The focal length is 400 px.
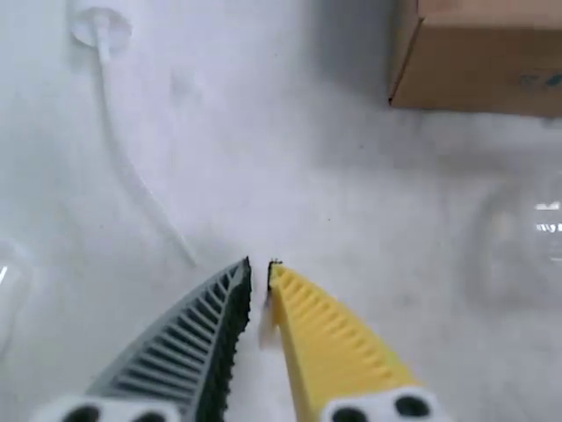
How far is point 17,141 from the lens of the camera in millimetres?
186

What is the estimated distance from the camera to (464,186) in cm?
16.3

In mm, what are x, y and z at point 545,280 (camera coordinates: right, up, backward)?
(101, -26, -152)

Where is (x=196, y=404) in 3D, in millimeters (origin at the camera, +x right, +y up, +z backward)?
(-17, -38, -78)

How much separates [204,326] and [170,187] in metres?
0.088

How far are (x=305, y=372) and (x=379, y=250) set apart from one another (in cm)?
8.1

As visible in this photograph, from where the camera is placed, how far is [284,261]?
16.2cm

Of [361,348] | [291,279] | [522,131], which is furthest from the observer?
[522,131]

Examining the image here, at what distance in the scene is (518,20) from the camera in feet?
0.378

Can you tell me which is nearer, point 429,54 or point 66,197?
point 429,54

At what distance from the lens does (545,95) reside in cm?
15.0

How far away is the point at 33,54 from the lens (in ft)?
0.647

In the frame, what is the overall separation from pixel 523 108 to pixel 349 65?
0.246 ft

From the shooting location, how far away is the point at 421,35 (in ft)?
0.406

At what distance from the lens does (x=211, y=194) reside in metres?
0.172

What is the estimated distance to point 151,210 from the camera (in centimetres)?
17.2

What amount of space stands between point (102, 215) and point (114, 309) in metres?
0.041

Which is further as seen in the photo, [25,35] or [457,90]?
[25,35]

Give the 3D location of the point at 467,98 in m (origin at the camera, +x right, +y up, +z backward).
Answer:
(0.074, 0.045, -0.158)

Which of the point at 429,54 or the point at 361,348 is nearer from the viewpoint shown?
the point at 361,348

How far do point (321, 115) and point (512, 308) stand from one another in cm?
10.8

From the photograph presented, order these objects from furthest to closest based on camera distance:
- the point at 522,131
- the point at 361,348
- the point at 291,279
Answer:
the point at 522,131, the point at 291,279, the point at 361,348
